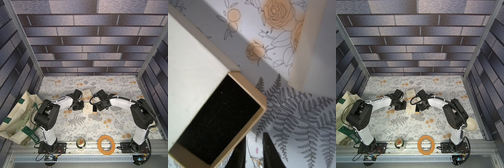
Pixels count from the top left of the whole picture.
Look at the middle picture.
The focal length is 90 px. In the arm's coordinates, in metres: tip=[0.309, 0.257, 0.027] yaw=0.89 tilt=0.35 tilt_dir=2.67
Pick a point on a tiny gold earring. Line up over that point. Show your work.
Tiny gold earring: pixel (255, 160)
Spot straight below the gripper: (254, 130)
Gap right in the image: about 0.000 m
Gap up in the image: about -0.038 m
Image right, in the arm's axes = (cos(yaw), sin(yaw)) = (cos(0.89), sin(0.89)) = (0.629, 0.777)
Image up, in the arm's axes = (-sin(yaw), cos(yaw)) = (-0.777, 0.629)
Move = gap right * image right + gap up * image up = 0.000 * (0.629, 0.777) + (-0.038) * (-0.777, 0.629) = (0.030, -0.024) m
New position = tip + move = (0.309, 0.257) + (0.030, -0.024) = (0.339, 0.233) m
Distance to move = sqrt(0.030^2 + (-0.024)^2) = 0.038 m
Lined up before the move (within 0.02 m)? 0.038 >= 0.02, so no
